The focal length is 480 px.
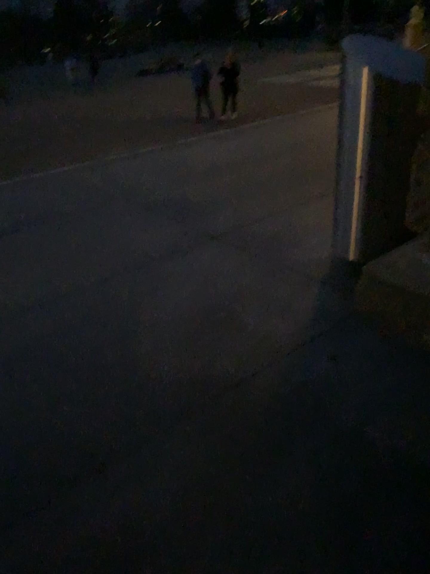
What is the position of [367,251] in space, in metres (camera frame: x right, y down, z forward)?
(0.92, -0.18, 2.85)

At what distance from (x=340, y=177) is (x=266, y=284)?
781 millimetres

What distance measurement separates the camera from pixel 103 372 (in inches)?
87.1

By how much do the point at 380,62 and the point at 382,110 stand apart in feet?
0.73

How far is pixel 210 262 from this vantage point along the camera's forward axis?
3096 millimetres

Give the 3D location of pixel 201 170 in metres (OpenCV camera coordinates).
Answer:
(-0.13, -1.15, 4.97)

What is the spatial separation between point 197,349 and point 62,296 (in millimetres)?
1025

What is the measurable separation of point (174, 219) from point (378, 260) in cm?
186

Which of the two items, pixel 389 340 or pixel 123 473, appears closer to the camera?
pixel 123 473

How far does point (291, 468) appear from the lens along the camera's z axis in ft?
5.47

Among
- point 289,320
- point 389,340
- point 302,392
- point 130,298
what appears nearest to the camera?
point 302,392

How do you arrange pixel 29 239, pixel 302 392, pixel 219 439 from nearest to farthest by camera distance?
pixel 219 439
pixel 302 392
pixel 29 239

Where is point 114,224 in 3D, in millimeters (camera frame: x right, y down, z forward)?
(-804, -455, 3838)

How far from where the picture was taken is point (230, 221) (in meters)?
3.69

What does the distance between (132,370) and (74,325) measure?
553 millimetres

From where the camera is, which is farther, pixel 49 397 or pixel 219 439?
pixel 49 397

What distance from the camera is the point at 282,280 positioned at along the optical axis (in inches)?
111

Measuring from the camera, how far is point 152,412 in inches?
77.0

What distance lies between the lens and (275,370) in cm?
213

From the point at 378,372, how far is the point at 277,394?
18.0 inches

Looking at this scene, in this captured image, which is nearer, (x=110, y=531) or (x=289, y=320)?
(x=110, y=531)

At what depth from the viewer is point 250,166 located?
4965 mm

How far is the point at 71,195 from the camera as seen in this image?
458cm
